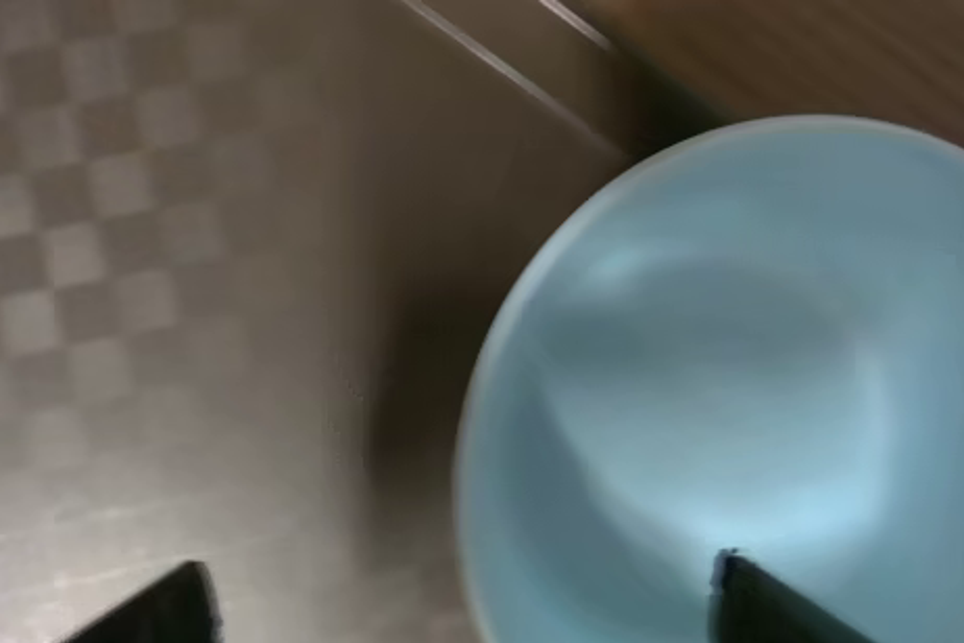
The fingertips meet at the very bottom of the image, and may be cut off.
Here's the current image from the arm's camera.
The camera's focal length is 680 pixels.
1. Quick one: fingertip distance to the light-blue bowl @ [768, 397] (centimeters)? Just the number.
10.0
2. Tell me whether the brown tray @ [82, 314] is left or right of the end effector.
left
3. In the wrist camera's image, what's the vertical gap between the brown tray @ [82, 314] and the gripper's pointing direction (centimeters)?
up 2.2
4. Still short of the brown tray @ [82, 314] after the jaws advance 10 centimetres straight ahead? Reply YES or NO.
NO
